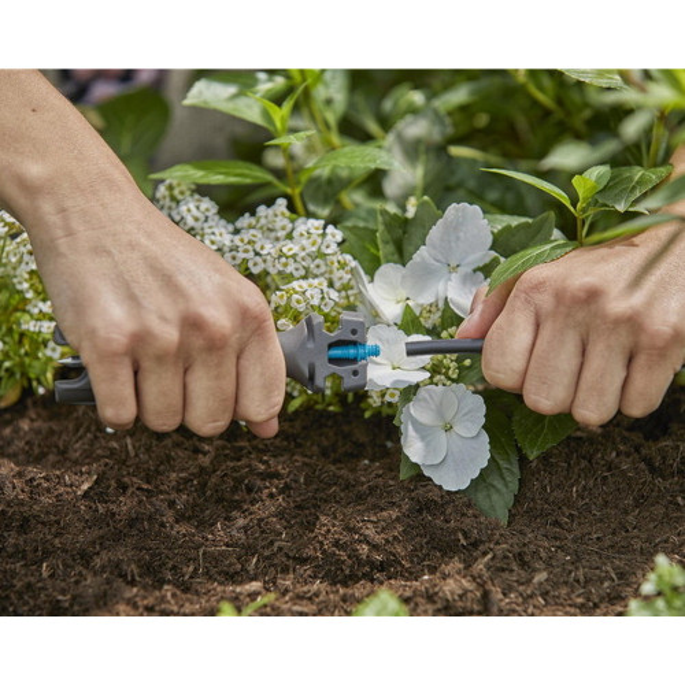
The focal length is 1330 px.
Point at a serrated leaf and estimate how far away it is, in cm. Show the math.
Pixel: (219, 173)
Edges: (151, 174), (277, 178)
Size in pixels = √((277 - 151)² + (178 - 174)²) = 126 px
Real size ≈ 6.0 cm
Depth = focal length × real size / size in pixels = 1330 × 6.0 / 126 = 63.3 cm
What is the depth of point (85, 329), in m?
0.497
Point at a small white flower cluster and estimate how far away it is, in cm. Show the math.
Pixel: (271, 251)
Edges: (156, 189), (356, 297)
Size in pixels = √((356 - 156)² + (297 - 189)²) = 227 px
Real size ≈ 10.4 cm
Depth = focal length × real size / size in pixels = 1330 × 10.4 / 227 = 60.9 cm
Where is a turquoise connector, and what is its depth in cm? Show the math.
Pixel: (354, 351)
Edges: (329, 352), (380, 351)
Size in pixels = √((380 - 329)² + (352 - 351)²) = 51 px
Real size ≈ 2.1 cm
Depth = focal length × real size / size in pixels = 1330 × 2.1 / 51 = 54.8 cm
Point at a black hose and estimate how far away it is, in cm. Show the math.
Pixel: (444, 347)
Edges: (404, 347), (481, 345)
Size in pixels = √((481 - 404)² + (347 - 345)²) = 77 px
Real size ≈ 3.1 cm
Depth = focal length × real size / size in pixels = 1330 × 3.1 / 77 = 53.5 cm
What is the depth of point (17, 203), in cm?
52.2
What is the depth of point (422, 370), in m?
0.567
